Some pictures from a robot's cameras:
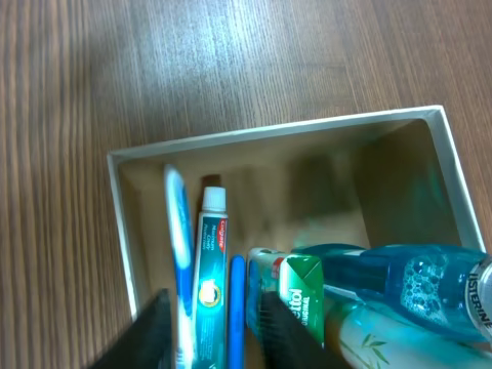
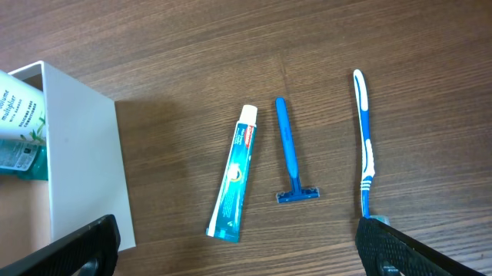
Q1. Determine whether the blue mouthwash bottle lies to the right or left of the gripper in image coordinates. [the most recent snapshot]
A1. Left.

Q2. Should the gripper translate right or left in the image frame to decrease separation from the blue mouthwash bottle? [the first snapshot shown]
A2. Right.

